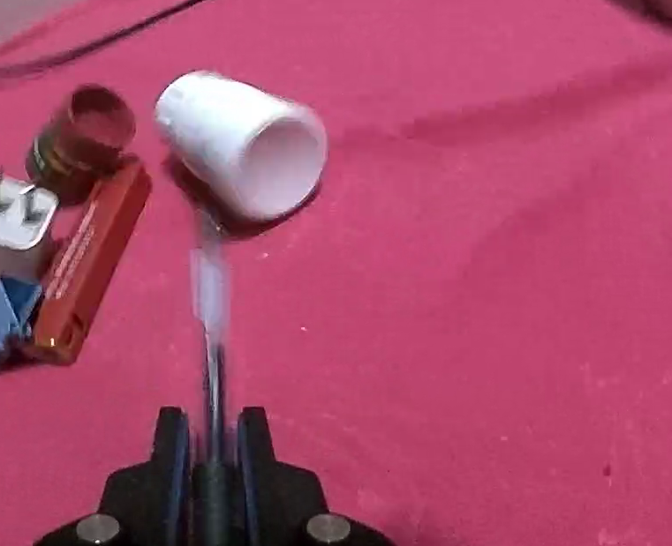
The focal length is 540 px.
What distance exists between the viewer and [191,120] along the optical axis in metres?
0.163

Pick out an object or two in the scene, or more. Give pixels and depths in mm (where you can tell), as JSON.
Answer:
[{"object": "clear pen", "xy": [212, 293]}, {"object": "red lighter", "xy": [94, 266], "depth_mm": 158}, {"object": "white bottle", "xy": [243, 157], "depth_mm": 148}, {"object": "dark red cap", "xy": [89, 130], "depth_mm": 179}]

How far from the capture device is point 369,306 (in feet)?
0.488

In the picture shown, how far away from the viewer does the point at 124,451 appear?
0.419 ft

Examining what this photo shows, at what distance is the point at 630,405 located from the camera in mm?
120

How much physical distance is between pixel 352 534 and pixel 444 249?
0.098 m

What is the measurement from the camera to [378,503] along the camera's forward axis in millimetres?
115

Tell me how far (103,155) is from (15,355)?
76 millimetres

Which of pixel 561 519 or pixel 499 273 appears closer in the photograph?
pixel 561 519

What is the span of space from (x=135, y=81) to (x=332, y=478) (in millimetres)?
221

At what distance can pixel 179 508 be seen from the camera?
83mm

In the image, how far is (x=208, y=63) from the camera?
0.822 feet

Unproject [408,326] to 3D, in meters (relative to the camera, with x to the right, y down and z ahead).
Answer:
(0.019, 0.014, 0.143)

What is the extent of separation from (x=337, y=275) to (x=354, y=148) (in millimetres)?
57

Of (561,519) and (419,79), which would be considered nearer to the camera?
(561,519)

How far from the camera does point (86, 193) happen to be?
18.7cm

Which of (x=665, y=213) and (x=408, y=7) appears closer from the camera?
(x=665, y=213)

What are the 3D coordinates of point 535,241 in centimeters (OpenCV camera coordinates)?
(6.0, -0.9, 15.5)
